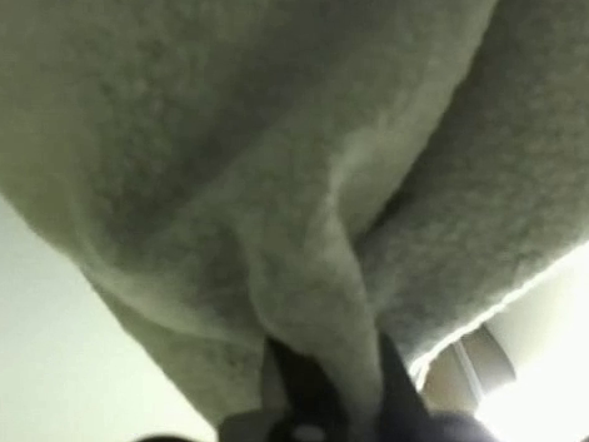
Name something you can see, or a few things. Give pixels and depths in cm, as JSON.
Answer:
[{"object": "jersey", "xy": [225, 104], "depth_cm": 15.8}]

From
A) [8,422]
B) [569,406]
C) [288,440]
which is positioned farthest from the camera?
[569,406]

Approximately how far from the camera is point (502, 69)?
6.43 inches

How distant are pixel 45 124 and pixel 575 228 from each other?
0.090 m

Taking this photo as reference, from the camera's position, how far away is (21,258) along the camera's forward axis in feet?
5.056

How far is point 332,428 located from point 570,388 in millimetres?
1448

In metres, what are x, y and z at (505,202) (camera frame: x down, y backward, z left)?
(-0.003, -0.160, -0.035)

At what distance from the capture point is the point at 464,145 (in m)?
0.162

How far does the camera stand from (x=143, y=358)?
4.930ft

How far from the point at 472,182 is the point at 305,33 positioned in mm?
37

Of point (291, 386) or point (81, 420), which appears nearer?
point (291, 386)

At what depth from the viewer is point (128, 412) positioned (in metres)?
1.440

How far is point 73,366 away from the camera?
1.454m

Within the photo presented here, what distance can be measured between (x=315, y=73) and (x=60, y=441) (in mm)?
1329

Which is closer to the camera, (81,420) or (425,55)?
(425,55)

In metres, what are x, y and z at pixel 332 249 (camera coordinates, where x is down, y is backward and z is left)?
(0.005, -0.148, -0.006)

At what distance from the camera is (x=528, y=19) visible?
0.164 metres

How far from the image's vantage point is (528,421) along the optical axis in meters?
1.592
